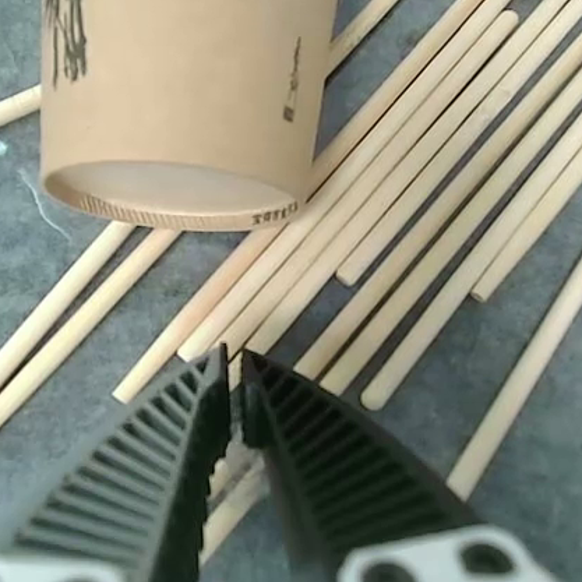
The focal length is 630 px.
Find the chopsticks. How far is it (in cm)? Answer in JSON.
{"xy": [464, 176], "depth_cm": 15.7}
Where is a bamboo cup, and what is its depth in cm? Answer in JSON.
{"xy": [184, 64], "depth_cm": 10.3}
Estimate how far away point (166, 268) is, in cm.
15.2
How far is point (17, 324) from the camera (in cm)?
15.1
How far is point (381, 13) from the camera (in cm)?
16.5
